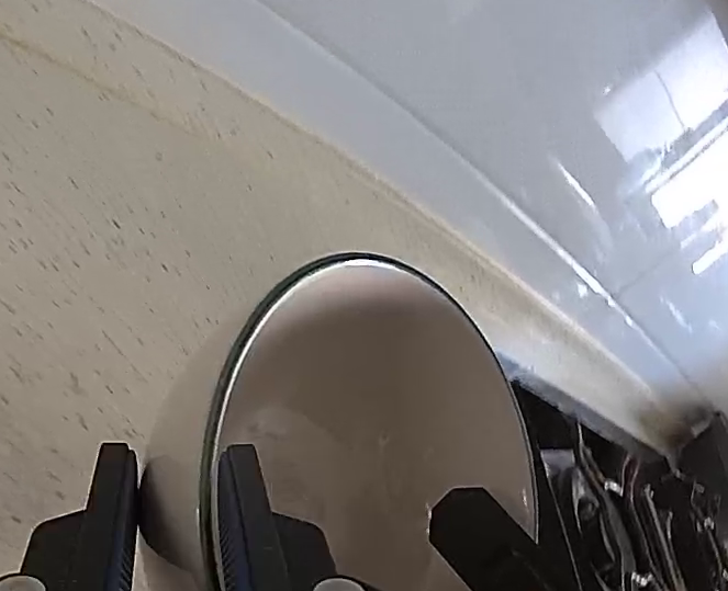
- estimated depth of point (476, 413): 177 mm
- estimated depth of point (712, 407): 1201 mm
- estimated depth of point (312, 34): 416 mm
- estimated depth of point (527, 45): 475 mm
